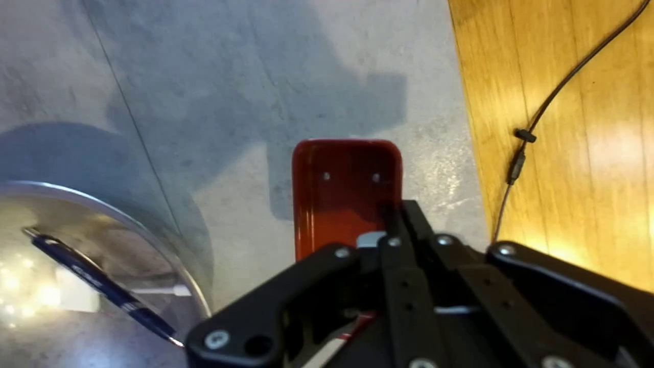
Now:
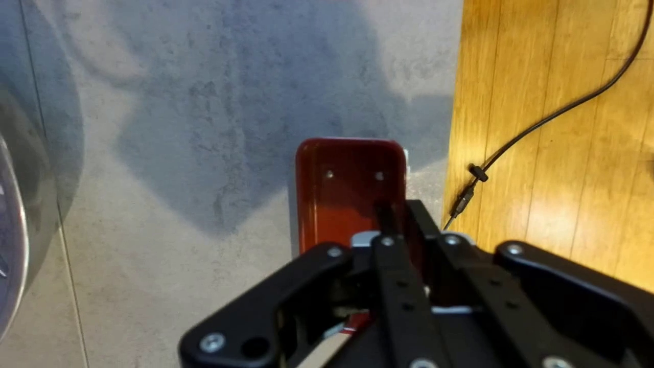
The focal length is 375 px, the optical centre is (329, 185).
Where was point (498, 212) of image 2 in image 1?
[556, 167]
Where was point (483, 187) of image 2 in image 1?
[534, 148]
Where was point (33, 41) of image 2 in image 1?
[160, 188]
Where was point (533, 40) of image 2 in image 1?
out of view
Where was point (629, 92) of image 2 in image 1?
out of view
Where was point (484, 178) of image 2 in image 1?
[532, 138]
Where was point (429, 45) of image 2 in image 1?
[442, 110]
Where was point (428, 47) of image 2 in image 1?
[442, 112]
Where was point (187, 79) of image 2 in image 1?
[269, 184]
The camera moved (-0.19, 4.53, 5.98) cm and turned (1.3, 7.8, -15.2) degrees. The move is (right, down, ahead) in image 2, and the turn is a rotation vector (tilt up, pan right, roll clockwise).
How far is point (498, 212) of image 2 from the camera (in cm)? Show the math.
Match in image 1: (556, 167)
Lens distortion: small
Corrected for the turn = (556, 167) rotated by (-1.3, -7.8, 15.2) degrees = (488, 226)
Shift in y = 226 − 212 = 14 px
Pixels from centre = 226 − 185 = 41 px
Depth = (focal length × move down − pixels from centre × move ahead) / shift = (375 × 4.53 − 41 × 5.98) / 14 = (1698.75 − 245.18) / 14 = 1453.57 / 14 = 103.8 cm
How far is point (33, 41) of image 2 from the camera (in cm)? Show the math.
Match in image 1: (160, 188)
Lens distortion: small
Corrected for the turn = (160, 188) rotated by (-1.3, -7.8, 15.2) degrees = (99, 142)
Shift in y = 142 − 41 = 101 px
Pixels from centre = 142 − 185 = -43 px
Depth = (focal length × move down − pixels from centre × move ahead) / shift = (375 × 4.53 − (-43) × 5.98) / 101 = (1698.75 − (-257.14)) / 101 = 1955.89 / 101 = 19.4 cm
